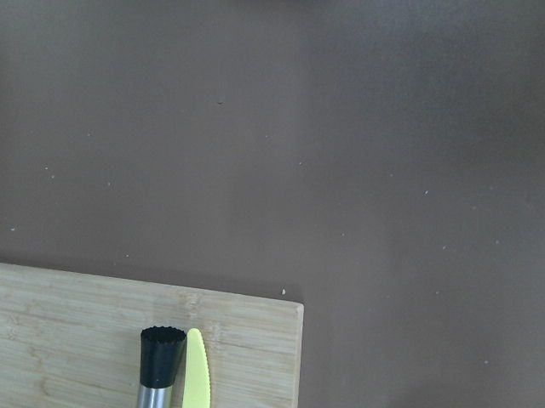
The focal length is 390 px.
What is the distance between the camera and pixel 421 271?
272 mm

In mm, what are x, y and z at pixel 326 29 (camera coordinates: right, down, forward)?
(40, -132, 299)

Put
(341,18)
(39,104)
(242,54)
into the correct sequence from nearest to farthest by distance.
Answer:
1. (341,18)
2. (242,54)
3. (39,104)

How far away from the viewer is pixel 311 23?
303 mm

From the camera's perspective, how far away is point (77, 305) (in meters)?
0.330

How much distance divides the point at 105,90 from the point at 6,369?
0.864ft

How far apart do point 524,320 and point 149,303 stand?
0.267 metres

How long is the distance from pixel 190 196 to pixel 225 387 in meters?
0.149

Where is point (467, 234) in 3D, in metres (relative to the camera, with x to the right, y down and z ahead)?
(0.130, 0.021, 0.265)

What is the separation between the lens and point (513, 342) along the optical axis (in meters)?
0.254

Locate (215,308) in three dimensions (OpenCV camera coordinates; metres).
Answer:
(-0.043, 0.080, 0.295)

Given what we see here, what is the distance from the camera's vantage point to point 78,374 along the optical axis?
0.325 m

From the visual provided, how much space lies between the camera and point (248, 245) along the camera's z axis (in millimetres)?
309

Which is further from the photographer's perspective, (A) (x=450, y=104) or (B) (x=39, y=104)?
(B) (x=39, y=104)

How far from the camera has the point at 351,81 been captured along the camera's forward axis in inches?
11.49

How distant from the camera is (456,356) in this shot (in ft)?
0.865

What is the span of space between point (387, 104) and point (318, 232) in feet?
0.347

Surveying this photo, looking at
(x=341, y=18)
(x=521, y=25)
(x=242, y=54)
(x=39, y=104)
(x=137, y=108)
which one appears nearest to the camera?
(x=521, y=25)

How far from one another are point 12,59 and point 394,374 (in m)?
0.447

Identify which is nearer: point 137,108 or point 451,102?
point 451,102

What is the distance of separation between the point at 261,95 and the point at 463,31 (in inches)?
5.93

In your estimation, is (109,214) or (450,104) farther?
(109,214)

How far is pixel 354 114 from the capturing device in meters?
0.290
